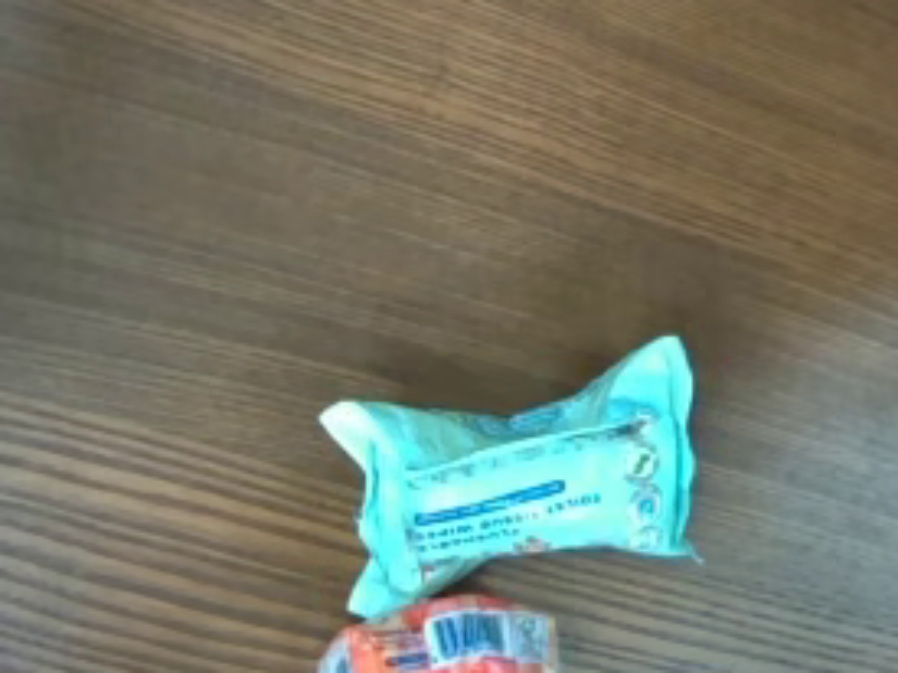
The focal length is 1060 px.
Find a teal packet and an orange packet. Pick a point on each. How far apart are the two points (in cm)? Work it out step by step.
Teal packet: pixel (524, 475), depth ≈ 33.2 cm
Orange packet: pixel (442, 671), depth ≈ 32.9 cm
Offset across the image ≈ 6.6 cm
Depth offset = 33.2 − 32.9 = 0.3 cm
Total distance = √(offset across the image² + depth offset²) = √(6.6² + 0.3²) = 6.6 cm
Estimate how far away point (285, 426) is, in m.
0.35
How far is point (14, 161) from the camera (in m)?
0.32
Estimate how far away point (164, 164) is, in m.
0.34
